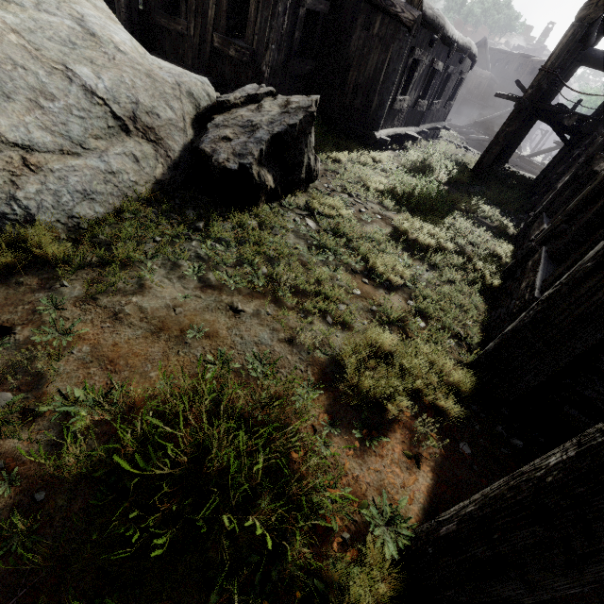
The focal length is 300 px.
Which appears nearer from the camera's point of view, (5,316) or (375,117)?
(5,316)

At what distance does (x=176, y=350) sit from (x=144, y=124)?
135 inches

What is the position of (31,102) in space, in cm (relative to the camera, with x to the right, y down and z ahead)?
(-276, -203, 308)

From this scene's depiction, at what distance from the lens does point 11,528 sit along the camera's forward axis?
4.90 ft

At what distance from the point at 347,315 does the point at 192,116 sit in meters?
4.17

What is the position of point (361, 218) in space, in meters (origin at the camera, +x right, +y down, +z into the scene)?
(1.11, -1.55, 5.59)

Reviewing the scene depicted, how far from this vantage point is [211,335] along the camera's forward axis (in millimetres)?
2781

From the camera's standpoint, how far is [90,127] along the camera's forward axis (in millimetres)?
3539

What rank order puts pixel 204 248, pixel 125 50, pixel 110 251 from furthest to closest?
pixel 125 50
pixel 204 248
pixel 110 251

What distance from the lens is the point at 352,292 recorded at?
3.83 m

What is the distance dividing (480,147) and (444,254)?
109 feet

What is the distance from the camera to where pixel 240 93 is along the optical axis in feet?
19.3

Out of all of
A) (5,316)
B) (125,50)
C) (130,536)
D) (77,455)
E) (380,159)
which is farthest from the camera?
(380,159)

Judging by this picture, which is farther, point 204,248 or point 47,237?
point 204,248

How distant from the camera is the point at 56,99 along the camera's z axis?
129 inches

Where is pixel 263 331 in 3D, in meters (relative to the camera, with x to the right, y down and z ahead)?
(-0.38, 0.29, 2.98)

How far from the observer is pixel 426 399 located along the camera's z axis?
286cm

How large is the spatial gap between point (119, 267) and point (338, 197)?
428 cm

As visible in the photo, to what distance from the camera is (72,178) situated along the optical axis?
3.24 meters

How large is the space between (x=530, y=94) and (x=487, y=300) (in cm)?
866

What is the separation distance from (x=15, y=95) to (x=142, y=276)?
214 centimetres

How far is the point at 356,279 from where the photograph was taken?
4.08 metres

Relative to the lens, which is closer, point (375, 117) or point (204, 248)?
point (204, 248)
